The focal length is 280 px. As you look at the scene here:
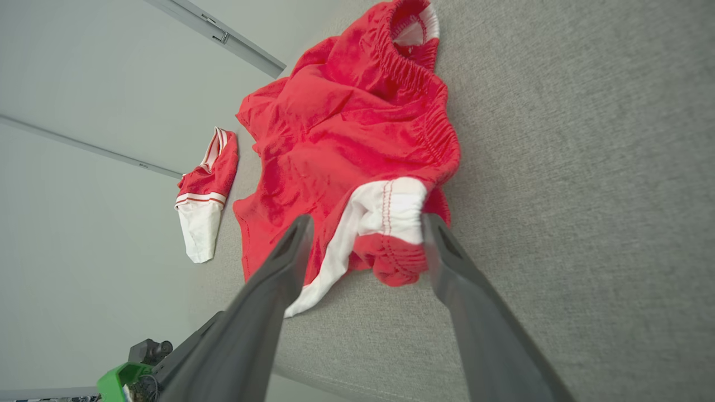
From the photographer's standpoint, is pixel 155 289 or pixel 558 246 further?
pixel 155 289

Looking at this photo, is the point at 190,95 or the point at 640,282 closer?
the point at 640,282

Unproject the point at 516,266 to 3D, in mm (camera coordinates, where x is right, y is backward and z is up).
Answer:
(69, -118, -29)

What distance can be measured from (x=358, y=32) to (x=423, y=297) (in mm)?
177

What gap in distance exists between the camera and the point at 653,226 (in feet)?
0.29

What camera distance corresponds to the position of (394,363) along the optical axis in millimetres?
167

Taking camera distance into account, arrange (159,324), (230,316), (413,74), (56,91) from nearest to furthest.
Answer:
(230,316) < (413,74) < (56,91) < (159,324)

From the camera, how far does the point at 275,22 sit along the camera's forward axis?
2.287 feet

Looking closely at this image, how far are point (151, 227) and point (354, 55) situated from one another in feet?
3.96

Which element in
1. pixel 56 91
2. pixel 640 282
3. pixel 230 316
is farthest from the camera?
pixel 56 91

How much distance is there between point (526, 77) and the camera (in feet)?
0.40

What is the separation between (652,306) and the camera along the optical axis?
0.09 m

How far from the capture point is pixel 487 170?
130mm

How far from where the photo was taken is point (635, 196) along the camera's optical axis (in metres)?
0.09

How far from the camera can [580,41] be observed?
109 millimetres

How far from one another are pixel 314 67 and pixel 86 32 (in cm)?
84.6

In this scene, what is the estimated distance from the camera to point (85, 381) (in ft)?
2.69

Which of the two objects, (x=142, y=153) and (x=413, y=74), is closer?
(x=413, y=74)

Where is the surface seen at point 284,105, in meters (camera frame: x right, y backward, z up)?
(-0.064, -0.240, 0.082)

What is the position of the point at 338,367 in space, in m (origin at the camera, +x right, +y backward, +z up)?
(-0.014, -0.208, -0.127)

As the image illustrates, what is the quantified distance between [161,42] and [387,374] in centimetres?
93.8

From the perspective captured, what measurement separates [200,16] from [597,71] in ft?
2.79

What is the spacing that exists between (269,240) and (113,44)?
0.85 m
